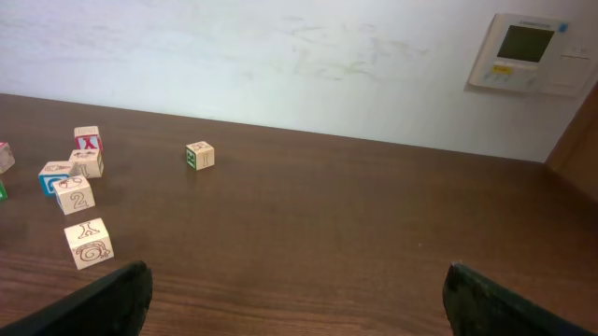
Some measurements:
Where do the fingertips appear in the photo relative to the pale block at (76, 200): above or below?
Below.
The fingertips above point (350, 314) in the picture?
Yes.
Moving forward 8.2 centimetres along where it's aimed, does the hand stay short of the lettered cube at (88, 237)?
Yes.
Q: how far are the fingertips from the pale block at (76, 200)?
34.4 centimetres.
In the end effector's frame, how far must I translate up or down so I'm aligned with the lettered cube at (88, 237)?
10.1 centimetres down.
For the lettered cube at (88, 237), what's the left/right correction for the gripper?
19.1 centimetres left.
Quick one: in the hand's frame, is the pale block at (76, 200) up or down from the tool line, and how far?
10.2 centimetres down.
